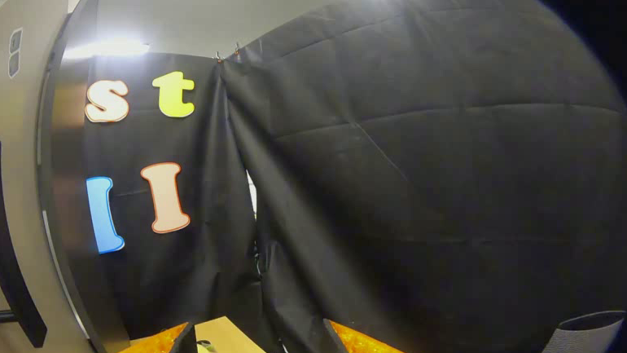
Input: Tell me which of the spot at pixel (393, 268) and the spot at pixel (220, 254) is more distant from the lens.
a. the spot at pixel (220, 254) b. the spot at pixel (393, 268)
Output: a
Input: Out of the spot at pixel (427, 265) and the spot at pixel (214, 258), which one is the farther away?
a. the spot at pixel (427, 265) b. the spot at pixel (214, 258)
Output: b
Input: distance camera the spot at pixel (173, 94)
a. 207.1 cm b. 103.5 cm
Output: b
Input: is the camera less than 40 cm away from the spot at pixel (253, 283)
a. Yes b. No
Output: b
